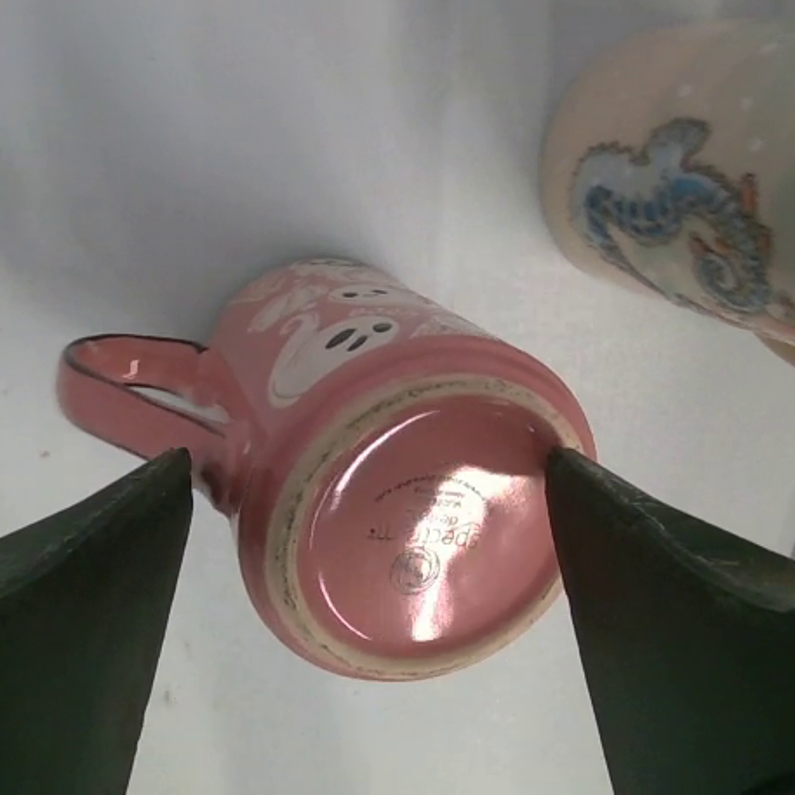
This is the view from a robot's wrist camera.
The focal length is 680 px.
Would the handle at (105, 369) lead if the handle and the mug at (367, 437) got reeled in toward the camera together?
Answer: no
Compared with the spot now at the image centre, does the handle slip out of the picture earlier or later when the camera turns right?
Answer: earlier
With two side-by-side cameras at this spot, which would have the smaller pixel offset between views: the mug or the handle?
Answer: the handle
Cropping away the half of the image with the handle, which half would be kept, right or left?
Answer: right
